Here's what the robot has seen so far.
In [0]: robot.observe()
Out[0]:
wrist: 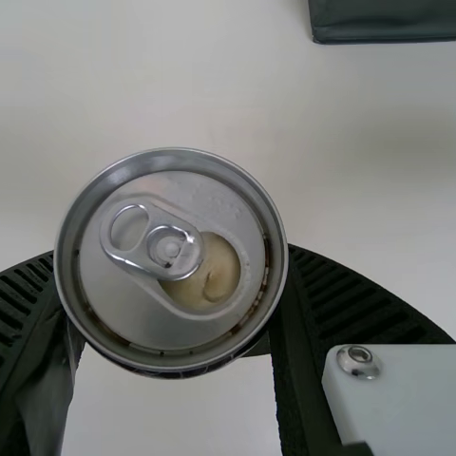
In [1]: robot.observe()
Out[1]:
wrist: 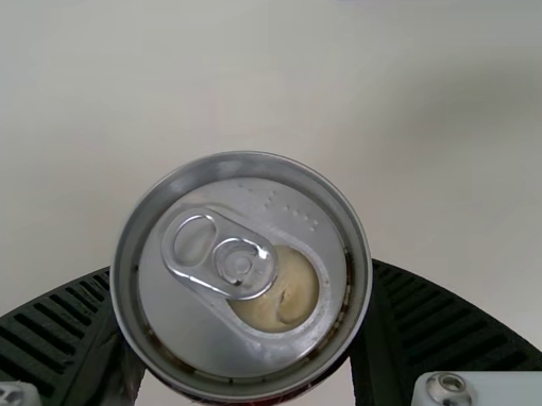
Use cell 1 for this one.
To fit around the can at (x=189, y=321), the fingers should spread 2.4 inches.
